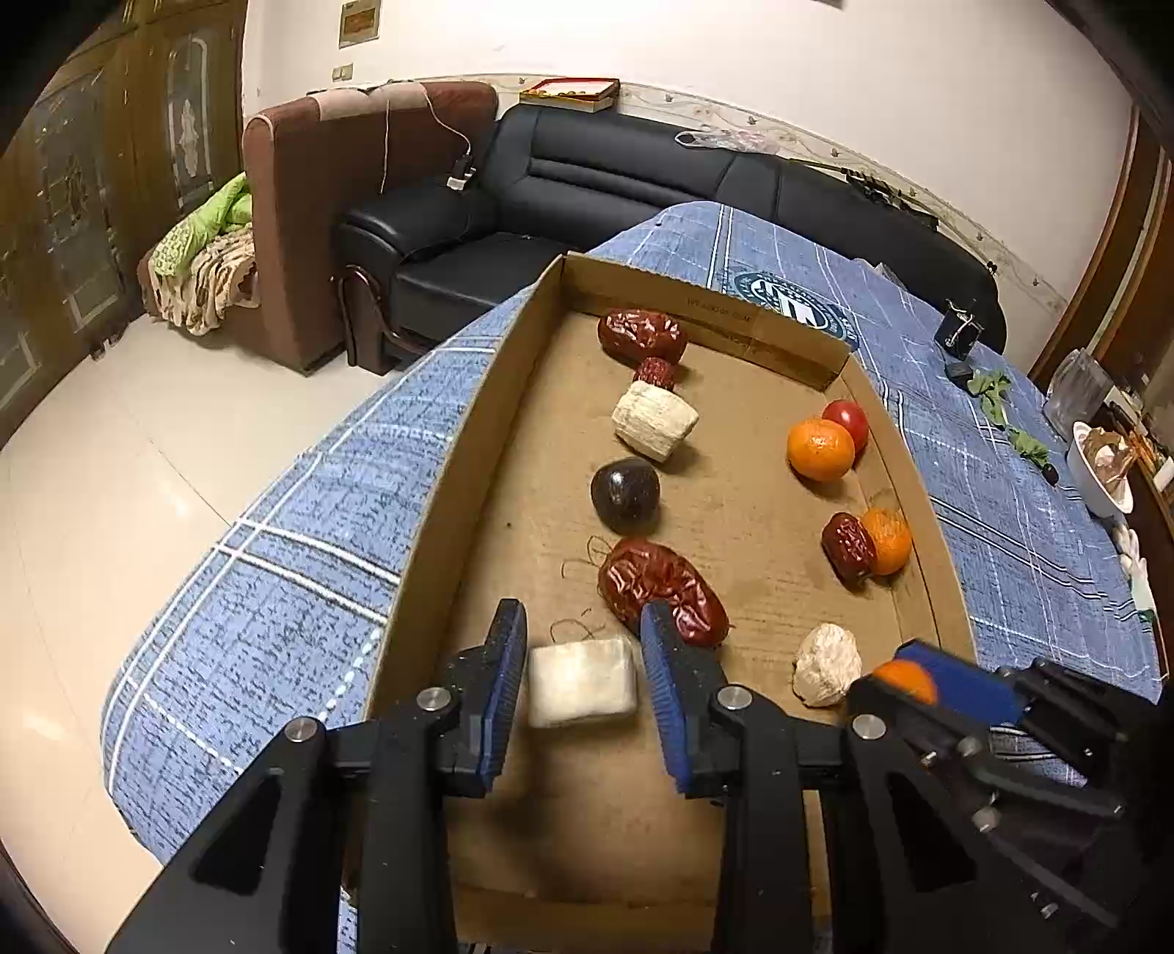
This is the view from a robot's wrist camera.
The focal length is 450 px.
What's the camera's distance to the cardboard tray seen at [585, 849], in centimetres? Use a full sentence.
The distance from the camera to the cardboard tray seen at [585, 849] is 9.9 centimetres.
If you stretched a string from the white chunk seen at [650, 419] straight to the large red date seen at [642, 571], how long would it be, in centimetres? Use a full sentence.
As the crow flies, the white chunk seen at [650, 419] to the large red date seen at [642, 571] is 7.2 centimetres.
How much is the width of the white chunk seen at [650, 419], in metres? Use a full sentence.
From the image, the width of the white chunk seen at [650, 419] is estimated at 0.030 metres.
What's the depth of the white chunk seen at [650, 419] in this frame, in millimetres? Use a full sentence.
The white chunk seen at [650, 419] is at a depth of 180 millimetres.
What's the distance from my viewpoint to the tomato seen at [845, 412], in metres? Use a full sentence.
The distance from the camera to the tomato seen at [845, 412] is 0.224 metres.
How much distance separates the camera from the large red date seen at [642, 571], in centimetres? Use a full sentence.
The range from the camera to the large red date seen at [642, 571] is 13.3 centimetres.
